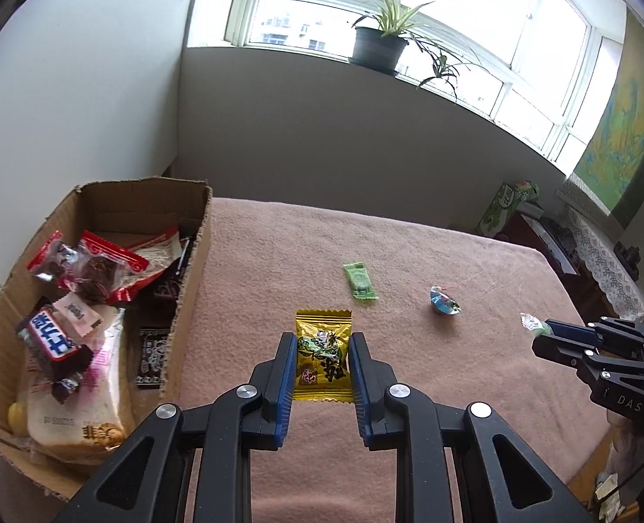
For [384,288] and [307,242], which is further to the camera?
[307,242]

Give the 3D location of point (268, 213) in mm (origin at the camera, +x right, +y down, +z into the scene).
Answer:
(-64, -58, 311)

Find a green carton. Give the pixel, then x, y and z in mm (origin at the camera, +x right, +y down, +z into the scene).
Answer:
(505,208), at (686, -204, 824)

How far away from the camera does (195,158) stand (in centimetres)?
66.3

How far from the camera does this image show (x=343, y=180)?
2.559ft

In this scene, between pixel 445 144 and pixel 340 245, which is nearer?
pixel 340 245

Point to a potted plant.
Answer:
[383,38]

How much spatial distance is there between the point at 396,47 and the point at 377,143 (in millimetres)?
295

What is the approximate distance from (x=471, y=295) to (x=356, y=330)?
17.2cm

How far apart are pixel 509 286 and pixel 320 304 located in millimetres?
302

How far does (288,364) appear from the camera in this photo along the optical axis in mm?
90

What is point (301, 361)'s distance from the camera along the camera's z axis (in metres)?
0.105

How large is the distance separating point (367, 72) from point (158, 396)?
0.746 m

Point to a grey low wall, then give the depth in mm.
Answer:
(328, 147), 700 mm

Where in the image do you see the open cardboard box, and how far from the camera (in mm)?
(181, 310), 139 mm

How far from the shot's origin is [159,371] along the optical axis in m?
0.147

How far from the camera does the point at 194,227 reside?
0.249 m

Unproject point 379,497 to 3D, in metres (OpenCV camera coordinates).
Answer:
(0.038, 0.156, 0.123)

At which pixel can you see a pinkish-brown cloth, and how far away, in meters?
[415, 252], 0.328 meters

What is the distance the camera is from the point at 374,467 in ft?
0.461

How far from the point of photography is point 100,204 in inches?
8.22

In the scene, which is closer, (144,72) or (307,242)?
(307,242)

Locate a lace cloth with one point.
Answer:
(607, 265)
